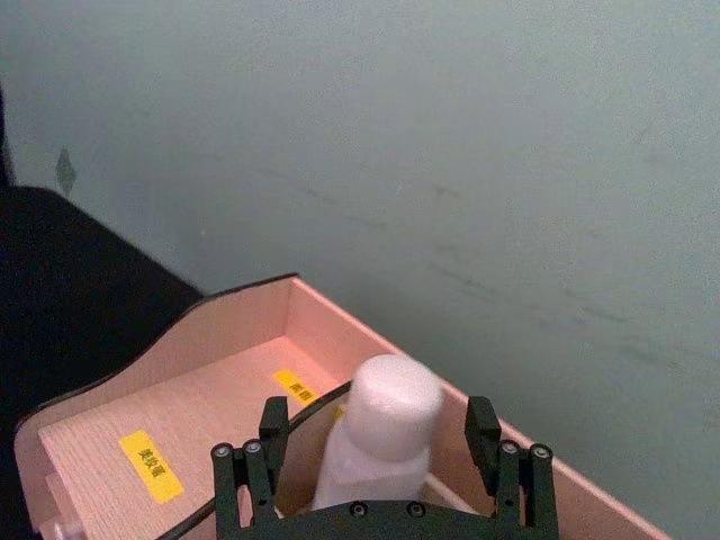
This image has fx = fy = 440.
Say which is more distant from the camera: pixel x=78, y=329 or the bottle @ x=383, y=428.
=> It would be pixel x=78, y=329.
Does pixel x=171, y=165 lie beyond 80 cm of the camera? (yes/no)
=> no
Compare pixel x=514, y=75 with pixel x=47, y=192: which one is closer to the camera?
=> Pixel x=514, y=75.
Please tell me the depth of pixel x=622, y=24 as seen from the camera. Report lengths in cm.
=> Close to 23.5 cm.
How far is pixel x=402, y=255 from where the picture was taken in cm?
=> It's 36.2 cm away.
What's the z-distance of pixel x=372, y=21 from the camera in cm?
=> 32.0 cm.
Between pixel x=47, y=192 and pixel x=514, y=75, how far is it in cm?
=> approx 75.5 cm
